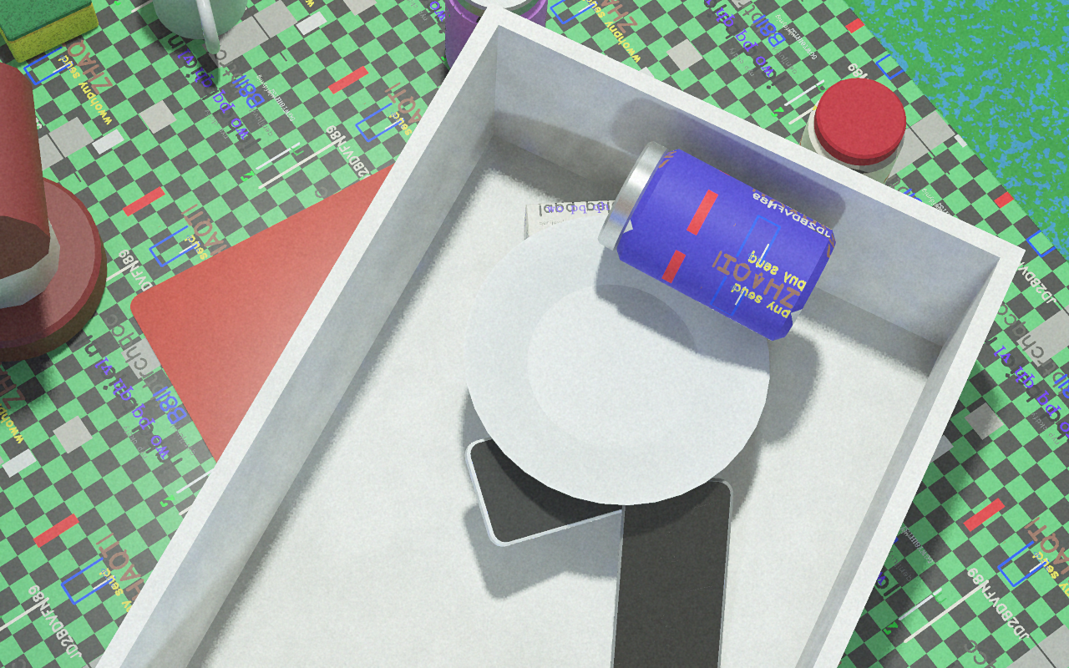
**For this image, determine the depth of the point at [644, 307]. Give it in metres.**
1.42

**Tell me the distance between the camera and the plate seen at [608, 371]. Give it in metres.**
1.40

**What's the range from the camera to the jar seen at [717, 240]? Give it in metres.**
1.33

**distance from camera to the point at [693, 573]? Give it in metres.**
1.37

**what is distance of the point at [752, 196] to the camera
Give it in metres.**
1.35

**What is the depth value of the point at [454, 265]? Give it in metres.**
1.50

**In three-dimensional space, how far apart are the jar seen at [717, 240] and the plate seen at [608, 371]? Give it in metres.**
0.13

